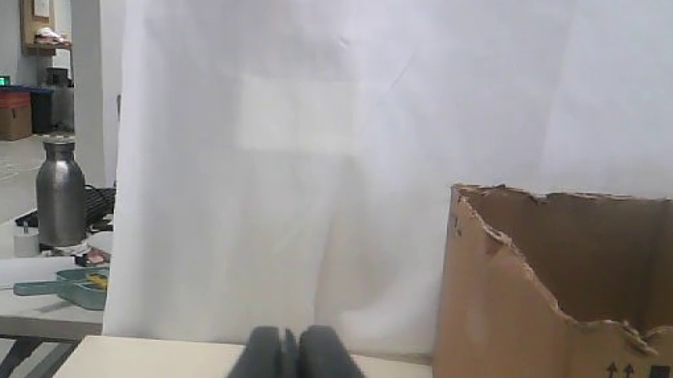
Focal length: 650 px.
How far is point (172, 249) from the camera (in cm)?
68.6
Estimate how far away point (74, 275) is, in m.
0.955
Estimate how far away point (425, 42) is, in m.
0.615
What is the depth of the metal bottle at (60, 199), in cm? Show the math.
True span ≈ 17.7 cm
Endpoints: (57, 137), (63, 246)
Span in pixels = √((63 - 57)² + (246 - 137)²) = 109 px
Distance = focal length · true span / span in pixels = 650 · 17.7 / 109 = 105.6 cm
